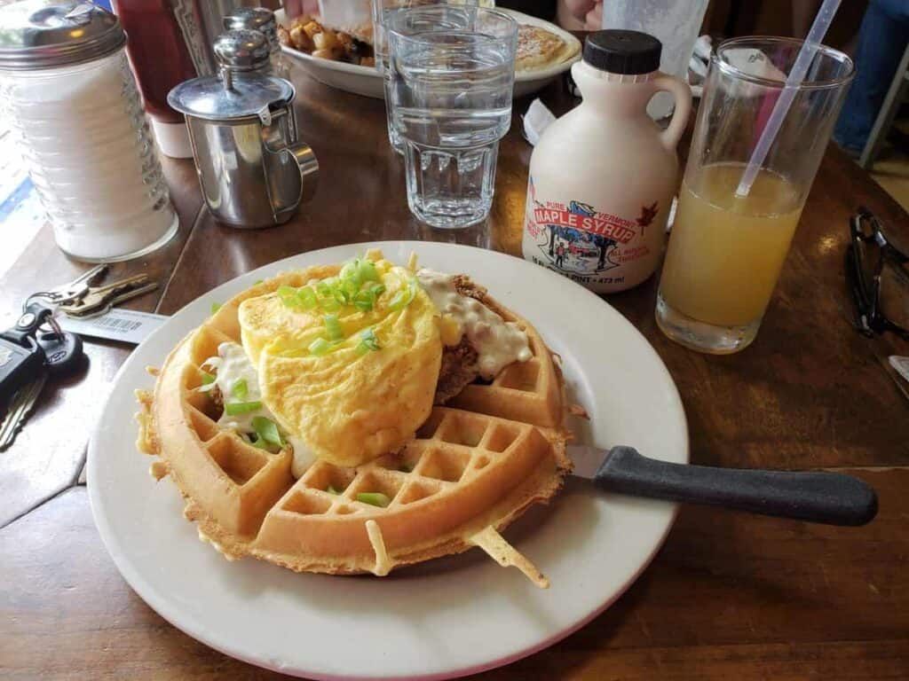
**Question:** From where the camera stands, is the water glass located at (757, 220) or the waffle located at (418, 477) closer?
**Answer:** the waffle

**Question:** The metal creamer pitcher located at (245, 136) — depth, in metres? Roughly is fine.
**Answer:** about 0.54 m

**Question:** For my depth test, please say which of the black-handled knife located at (731, 486) and the maple syrup jug located at (606, 168) is the farther object.
**Answer:** the maple syrup jug

**Question:** Depth check: which is nearer the camera, the surface at (104, 191) or the white plate located at (373, 78)?
**Answer:** the surface at (104, 191)

**Question:** Tell me the distance between the metal creamer pitcher located at (245, 136) and the maple syrup jug located at (606, 168). [metres] Roughly is fine.
**Answer:** about 0.22 m

**Question:** Is the surface at (359, 303) less than 0.2 m from the camera? Write 1 for yes and 0 for no.
**Answer:** 0

